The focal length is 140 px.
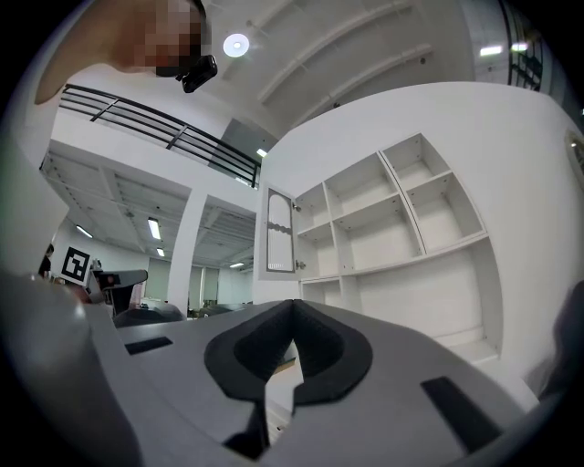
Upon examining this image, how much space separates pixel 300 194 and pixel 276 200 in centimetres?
22.2

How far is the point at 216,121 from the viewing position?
8.472ft

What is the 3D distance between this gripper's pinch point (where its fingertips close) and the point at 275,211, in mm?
816

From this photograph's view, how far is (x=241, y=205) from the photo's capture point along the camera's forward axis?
198.2cm

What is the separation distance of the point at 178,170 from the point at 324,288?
212.2 cm

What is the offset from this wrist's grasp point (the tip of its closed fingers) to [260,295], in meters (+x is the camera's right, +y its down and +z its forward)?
(-0.373, 0.688, 1.396)

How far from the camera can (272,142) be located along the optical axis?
364.5cm

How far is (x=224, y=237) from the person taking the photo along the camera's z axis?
129.62 inches

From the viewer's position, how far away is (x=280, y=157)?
82.72 inches

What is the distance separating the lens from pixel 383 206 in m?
0.66

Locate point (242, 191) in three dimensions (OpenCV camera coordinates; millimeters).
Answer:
(-807, -657, 2068)

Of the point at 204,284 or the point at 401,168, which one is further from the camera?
the point at 204,284

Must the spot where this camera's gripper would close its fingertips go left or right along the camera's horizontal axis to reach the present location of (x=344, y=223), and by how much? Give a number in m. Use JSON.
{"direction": "right", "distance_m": 0.327}

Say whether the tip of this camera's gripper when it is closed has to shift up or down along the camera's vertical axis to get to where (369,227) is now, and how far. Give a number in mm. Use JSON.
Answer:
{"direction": "up", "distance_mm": 85}

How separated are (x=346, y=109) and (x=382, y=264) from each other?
179.6 cm

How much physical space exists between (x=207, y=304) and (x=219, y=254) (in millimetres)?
3589

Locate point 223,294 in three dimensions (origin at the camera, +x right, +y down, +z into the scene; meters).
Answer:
(-3.681, 3.249, 6.453)

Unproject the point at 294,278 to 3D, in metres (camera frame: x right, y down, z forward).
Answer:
(0.007, 0.285, 0.823)

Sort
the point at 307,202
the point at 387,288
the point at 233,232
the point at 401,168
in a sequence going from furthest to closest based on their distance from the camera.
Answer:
the point at 233,232, the point at 307,202, the point at 401,168, the point at 387,288

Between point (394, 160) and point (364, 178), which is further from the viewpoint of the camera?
point (364, 178)

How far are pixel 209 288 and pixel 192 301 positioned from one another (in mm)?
1093

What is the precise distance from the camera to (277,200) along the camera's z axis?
0.95m

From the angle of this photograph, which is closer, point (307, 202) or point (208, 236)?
point (307, 202)

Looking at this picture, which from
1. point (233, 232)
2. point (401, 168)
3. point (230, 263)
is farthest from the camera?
point (230, 263)

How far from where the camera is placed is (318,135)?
60.33 inches

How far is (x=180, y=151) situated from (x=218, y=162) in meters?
0.68

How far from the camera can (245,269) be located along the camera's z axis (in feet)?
22.55
